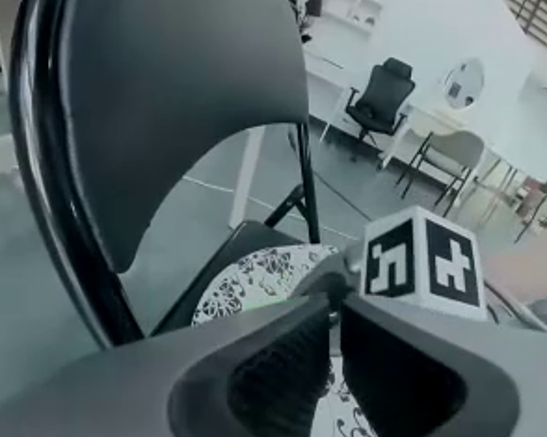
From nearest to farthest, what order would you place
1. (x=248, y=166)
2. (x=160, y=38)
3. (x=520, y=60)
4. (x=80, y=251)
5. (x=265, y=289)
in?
(x=80, y=251), (x=160, y=38), (x=265, y=289), (x=248, y=166), (x=520, y=60)

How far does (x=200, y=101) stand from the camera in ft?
0.549

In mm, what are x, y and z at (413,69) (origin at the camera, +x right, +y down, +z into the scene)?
(1437, -1527, 2391)

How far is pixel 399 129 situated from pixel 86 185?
288.6 centimetres

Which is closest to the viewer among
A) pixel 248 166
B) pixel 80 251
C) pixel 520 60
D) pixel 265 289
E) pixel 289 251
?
pixel 80 251

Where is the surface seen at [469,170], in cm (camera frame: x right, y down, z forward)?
(157.7, -34.4, 190.0)

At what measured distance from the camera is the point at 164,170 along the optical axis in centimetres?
14.7

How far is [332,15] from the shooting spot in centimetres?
232.0

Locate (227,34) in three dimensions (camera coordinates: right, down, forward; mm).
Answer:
(-38, -131, 177)

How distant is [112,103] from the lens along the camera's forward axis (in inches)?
4.03

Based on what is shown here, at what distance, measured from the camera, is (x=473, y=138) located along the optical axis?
1.693 meters

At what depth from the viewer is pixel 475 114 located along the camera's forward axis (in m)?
2.458

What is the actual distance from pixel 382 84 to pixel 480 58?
1186mm

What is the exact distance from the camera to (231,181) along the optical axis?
4.774 ft

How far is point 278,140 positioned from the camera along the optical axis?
222.9cm

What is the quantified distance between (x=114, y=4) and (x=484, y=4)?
349.4 cm

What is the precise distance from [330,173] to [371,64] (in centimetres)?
140.6

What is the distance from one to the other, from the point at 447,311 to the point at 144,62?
0.205 m

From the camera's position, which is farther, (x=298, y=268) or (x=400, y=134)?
(x=400, y=134)

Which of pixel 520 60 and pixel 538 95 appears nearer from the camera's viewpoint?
pixel 520 60

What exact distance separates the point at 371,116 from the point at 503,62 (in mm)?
1700

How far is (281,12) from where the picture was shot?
0.884 ft
